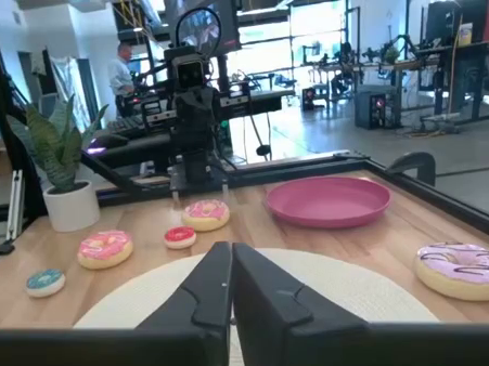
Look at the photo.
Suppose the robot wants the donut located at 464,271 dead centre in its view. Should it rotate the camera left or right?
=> right
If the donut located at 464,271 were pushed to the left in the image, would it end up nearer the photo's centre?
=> yes
